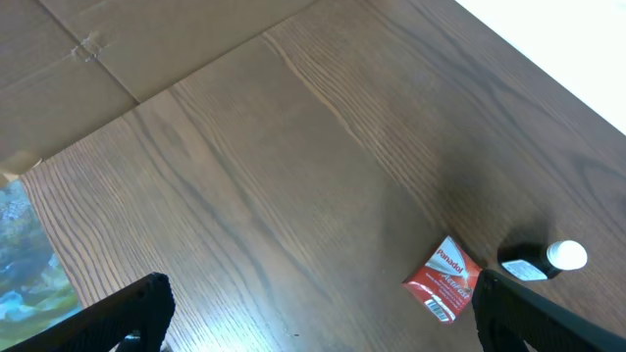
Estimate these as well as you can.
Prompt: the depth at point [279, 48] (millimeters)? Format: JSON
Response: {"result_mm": 574}

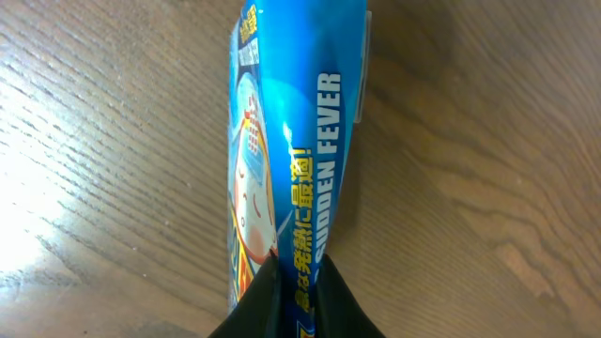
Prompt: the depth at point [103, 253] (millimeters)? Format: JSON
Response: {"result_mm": 163}

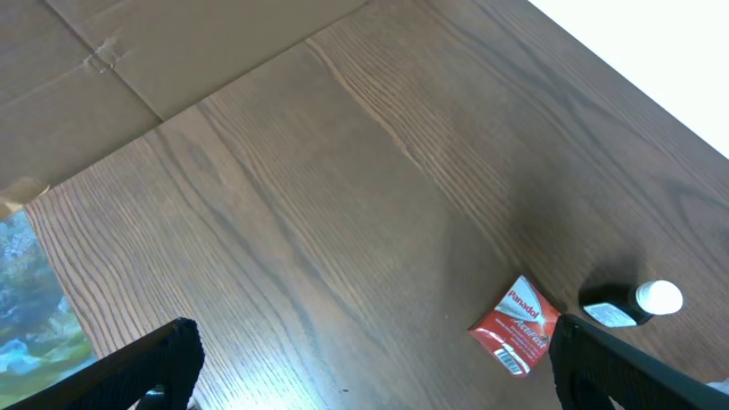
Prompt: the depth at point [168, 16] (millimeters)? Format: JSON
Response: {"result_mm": 602}

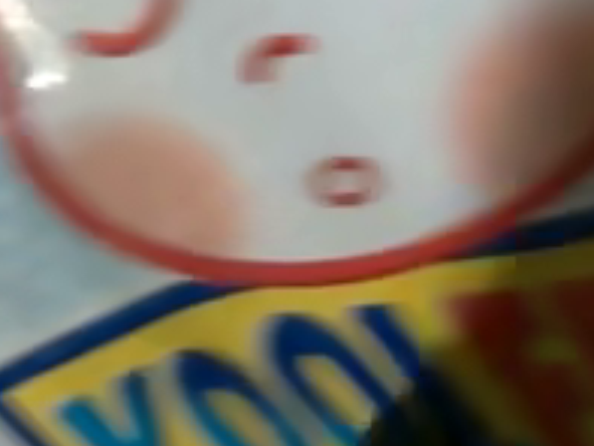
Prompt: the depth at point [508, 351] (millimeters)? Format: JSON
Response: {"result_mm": 87}

